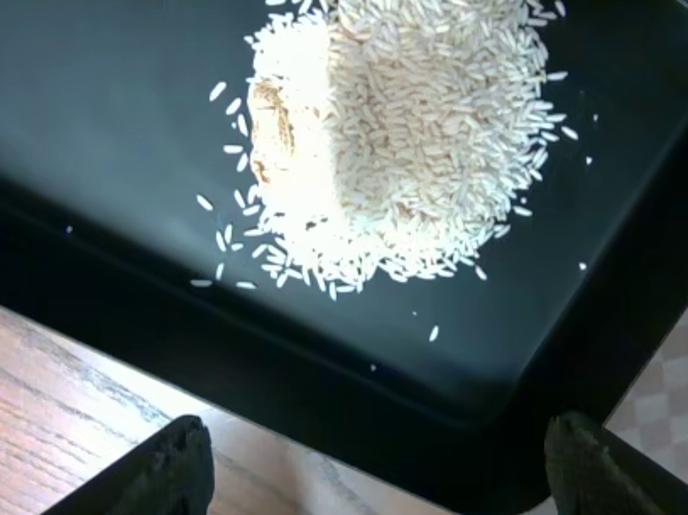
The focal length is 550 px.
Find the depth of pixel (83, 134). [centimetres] 18.2
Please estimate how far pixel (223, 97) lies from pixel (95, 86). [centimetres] 4.1
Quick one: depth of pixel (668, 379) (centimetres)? 20.2
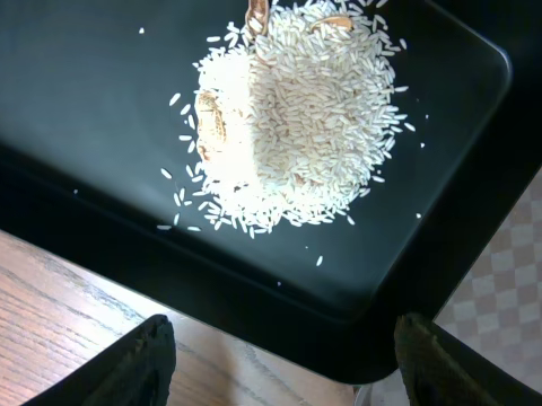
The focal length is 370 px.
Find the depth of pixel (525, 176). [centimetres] 15.4
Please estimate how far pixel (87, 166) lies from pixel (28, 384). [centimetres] 13.7
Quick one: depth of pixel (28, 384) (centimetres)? 21.6
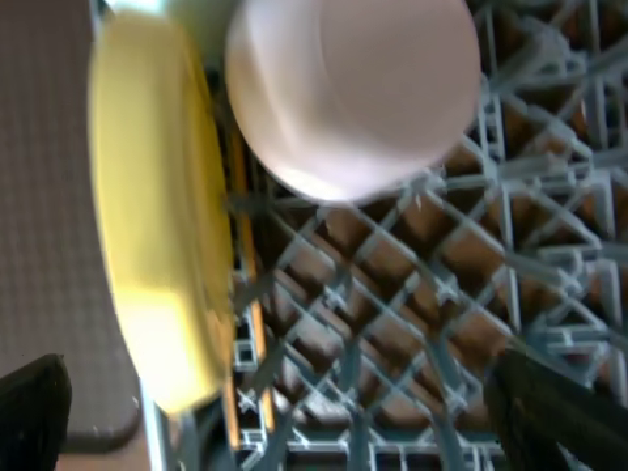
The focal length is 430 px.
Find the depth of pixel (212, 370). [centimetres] 15.4
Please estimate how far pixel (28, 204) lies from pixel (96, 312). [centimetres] 10.8
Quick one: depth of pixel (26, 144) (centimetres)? 32.9
